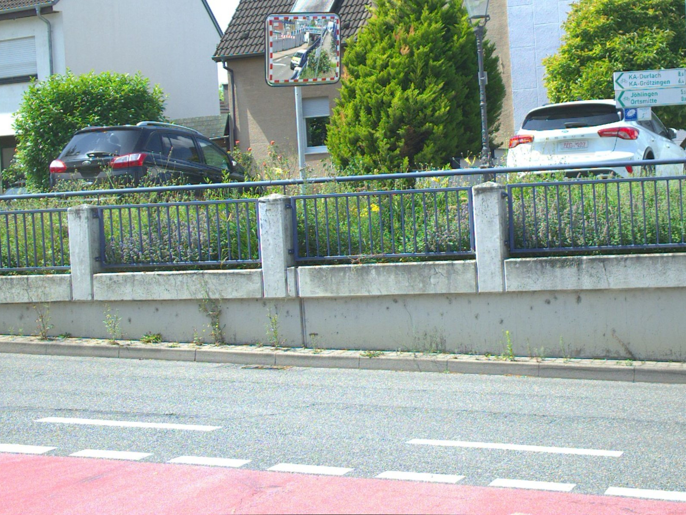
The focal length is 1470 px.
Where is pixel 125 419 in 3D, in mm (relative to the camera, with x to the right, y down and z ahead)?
(-1676, 1244, 11340)

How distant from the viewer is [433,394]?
1362cm

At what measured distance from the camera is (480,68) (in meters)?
33.4

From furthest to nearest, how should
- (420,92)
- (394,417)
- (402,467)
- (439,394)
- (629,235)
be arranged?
1. (420,92)
2. (629,235)
3. (439,394)
4. (394,417)
5. (402,467)

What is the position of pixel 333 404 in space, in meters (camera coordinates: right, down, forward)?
(-0.08, 1.25, 12.65)

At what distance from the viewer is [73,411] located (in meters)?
11.9

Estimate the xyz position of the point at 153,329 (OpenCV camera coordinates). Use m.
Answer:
(-2.28, 0.86, 17.71)

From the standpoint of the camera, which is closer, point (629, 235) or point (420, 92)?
point (629, 235)

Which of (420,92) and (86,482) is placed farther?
(420,92)

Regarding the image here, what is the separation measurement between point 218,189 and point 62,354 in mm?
3232

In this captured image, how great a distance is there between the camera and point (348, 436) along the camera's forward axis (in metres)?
10.8

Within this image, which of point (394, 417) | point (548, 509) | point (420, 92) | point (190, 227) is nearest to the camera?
point (548, 509)

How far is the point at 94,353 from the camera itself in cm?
1742

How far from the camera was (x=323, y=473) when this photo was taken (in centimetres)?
912

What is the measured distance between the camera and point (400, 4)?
110ft

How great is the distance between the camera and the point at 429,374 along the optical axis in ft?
51.0

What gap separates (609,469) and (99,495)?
3394 millimetres

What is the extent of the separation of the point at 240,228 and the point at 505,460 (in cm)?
819

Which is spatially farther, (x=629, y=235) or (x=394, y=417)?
(x=629, y=235)

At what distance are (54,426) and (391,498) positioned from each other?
3472 mm

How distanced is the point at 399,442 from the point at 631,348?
5.96 metres

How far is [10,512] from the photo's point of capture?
7.75 meters

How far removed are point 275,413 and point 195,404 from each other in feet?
2.78
